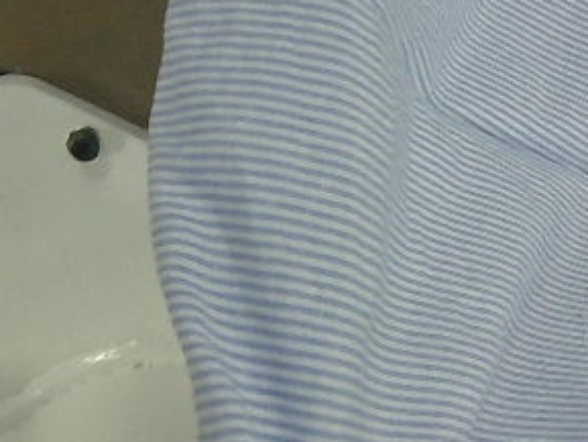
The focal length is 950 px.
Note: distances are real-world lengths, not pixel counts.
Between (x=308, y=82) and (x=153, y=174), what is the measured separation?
3.1cm

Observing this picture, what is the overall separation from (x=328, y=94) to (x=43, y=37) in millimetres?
165

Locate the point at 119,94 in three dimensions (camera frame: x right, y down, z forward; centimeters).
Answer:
(-5.9, -4.2, 31.2)

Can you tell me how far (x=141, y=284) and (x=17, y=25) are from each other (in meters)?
0.102

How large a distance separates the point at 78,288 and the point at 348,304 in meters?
0.195

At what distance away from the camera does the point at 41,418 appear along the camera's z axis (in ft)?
1.142

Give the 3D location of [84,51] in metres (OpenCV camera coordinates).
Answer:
(-0.069, -0.055, 0.303)

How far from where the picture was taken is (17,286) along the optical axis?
0.331 meters

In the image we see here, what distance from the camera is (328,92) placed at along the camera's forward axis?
0.163 metres

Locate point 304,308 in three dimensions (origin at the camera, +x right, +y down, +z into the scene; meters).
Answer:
(0.002, 0.014, 0.156)

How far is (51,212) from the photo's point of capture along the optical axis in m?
0.321

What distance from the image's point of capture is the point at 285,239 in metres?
0.157

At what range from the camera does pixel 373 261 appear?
0.555 ft

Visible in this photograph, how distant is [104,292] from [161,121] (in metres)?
0.189

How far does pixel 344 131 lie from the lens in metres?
0.165

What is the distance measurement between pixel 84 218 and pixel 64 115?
0.127 feet

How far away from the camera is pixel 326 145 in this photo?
162 millimetres

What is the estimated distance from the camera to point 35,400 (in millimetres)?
351
